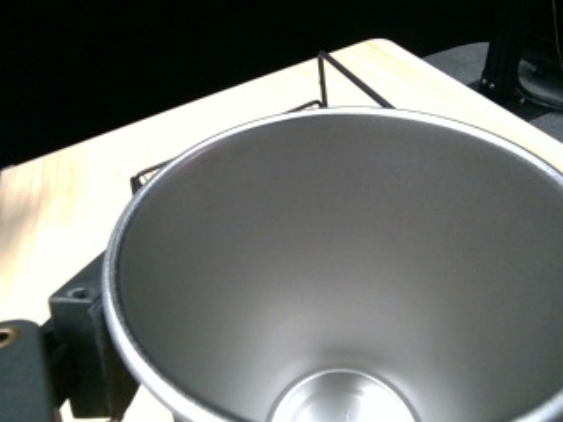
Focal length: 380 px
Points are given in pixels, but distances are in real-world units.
I'd like to know the distance between point (196, 354) and point (278, 371).
Approx. 4 centimetres
I'd like to know the distance between point (558, 282) and point (264, 174).
Approx. 6 centimetres
I'd like to know the distance between point (189, 232) and point (345, 326).
Approx. 6 centimetres
Give me the range from the camera to point (278, 371).
Approx. 12 centimetres
What depth would a depth sensor at the camera report for point (345, 326)?
Approx. 12 centimetres
